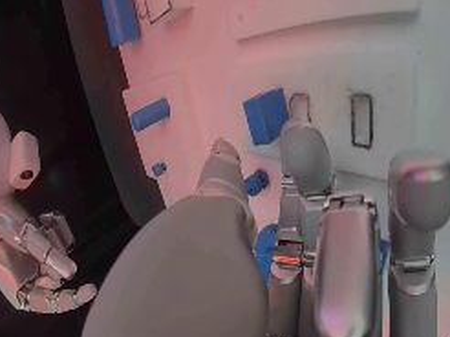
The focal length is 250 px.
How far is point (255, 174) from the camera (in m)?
0.195
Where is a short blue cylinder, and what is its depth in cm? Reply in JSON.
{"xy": [158, 110], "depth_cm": 21.7}
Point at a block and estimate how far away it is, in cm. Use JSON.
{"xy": [266, 114], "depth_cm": 13.7}
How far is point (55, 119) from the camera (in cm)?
62.0
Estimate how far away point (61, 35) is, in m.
0.563
